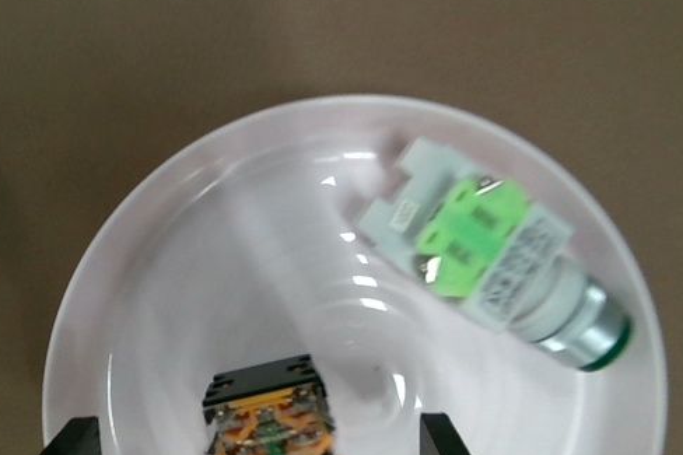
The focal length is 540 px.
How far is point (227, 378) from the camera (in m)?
0.163
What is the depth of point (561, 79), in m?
0.175
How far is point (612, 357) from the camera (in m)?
0.149
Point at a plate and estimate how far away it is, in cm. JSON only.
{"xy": [231, 263], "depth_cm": 16.6}
